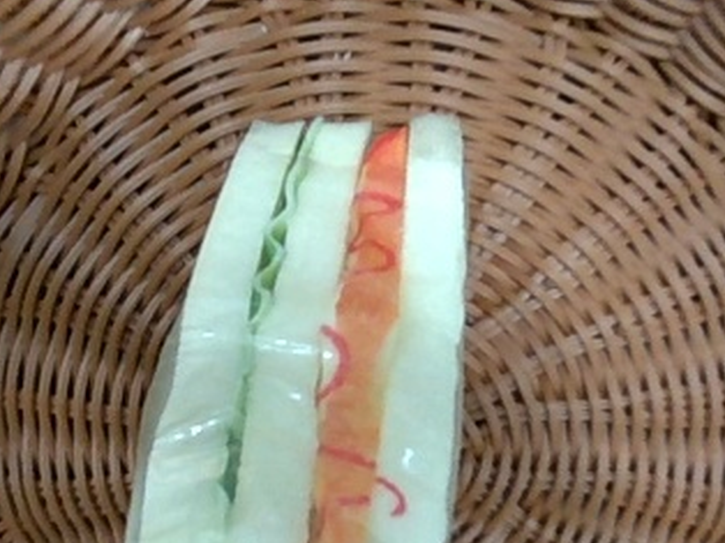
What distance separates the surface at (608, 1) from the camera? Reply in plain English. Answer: The distance between the lens and the surface at (608, 1) is 20.9 centimeters.
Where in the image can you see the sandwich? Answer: (315, 488)
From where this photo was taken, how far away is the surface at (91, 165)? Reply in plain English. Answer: In camera coordinates, the surface at (91, 165) has a depth of 22.4 centimeters.
